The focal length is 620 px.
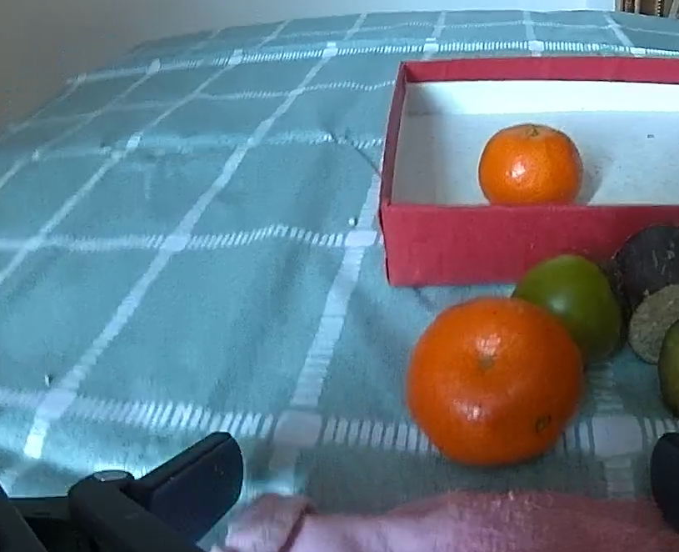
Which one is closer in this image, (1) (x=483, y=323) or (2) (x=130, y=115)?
(1) (x=483, y=323)

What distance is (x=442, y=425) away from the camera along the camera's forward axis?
14.4 cm

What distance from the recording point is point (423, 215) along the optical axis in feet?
0.667

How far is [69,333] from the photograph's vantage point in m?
0.230

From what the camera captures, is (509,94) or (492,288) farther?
(509,94)

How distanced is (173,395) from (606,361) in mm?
136

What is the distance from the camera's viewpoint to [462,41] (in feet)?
1.689

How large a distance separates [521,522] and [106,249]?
9.01 inches

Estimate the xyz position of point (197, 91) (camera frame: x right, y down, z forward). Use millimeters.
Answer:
(-117, -146, 476)

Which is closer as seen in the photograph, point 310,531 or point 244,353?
point 310,531

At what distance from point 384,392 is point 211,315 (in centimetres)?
7.8

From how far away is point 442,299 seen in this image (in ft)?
0.708

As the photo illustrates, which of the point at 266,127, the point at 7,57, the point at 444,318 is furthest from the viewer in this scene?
the point at 7,57

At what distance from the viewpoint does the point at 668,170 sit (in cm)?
27.5

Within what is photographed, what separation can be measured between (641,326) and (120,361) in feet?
0.569

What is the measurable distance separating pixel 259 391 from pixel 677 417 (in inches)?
4.88

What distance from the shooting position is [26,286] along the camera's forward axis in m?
0.264

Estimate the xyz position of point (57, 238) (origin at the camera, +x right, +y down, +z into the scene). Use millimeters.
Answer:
(-148, -20, 300)

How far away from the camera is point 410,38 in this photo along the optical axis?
514 millimetres

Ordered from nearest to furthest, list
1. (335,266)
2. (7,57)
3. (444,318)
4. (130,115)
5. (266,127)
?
(444,318), (335,266), (266,127), (130,115), (7,57)

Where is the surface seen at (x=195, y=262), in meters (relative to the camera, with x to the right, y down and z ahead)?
(-0.062, -0.006, 0.260)

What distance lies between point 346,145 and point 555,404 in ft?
0.759

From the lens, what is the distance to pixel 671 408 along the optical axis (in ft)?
0.498
